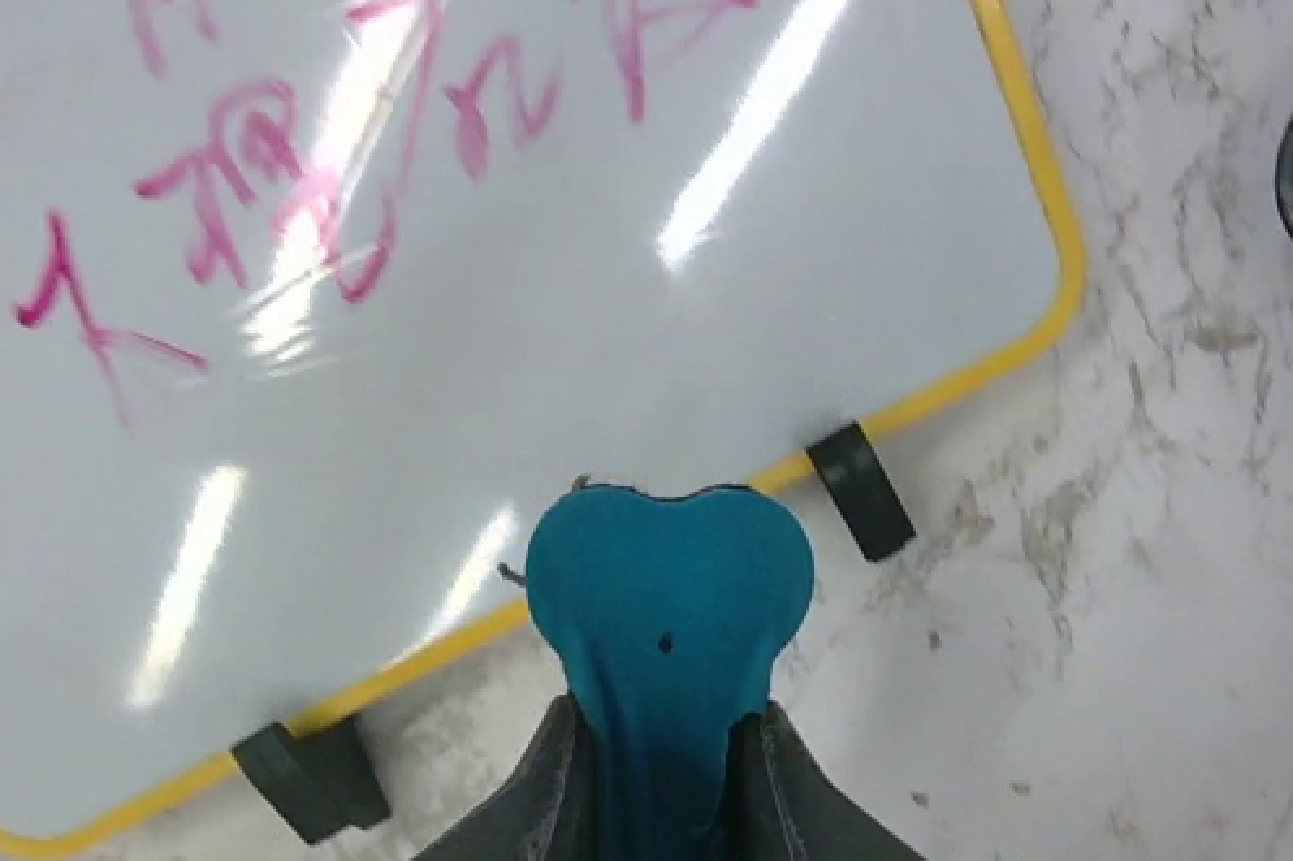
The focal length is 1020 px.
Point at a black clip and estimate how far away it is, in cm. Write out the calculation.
Position in the image: (316, 776)
Opposite edges: (263, 797), (367, 756)
Span in pixels = sqrt((367 - 263)**2 + (797 - 756)**2) = 112 px
Physical span ~ 2.7 cm
Depth = focal length * physical span / span in pixels = 1020 * 2.7 / 112 = 24.6 cm
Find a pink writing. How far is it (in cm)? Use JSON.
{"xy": [61, 274], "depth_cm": 20.4}
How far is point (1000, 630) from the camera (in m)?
0.245
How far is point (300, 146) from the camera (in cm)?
20.2
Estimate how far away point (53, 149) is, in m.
0.195
